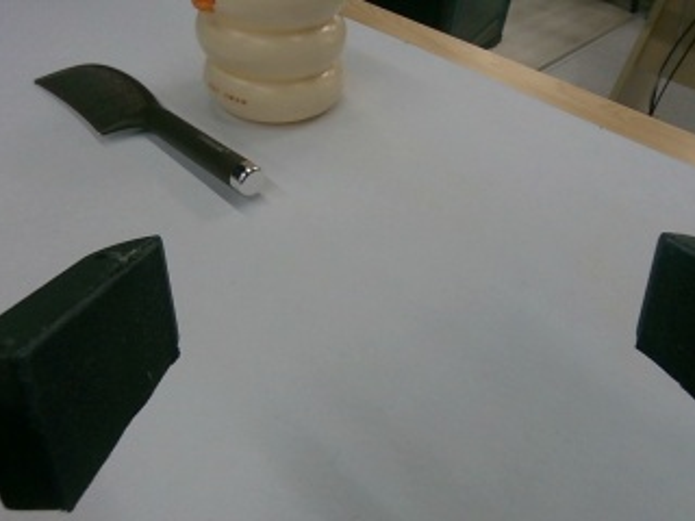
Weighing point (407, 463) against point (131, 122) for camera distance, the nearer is point (407, 463).
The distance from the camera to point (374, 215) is 28 centimetres.
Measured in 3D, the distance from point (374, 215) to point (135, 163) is 16 centimetres.
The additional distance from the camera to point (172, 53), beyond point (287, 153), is 9 centimetres.
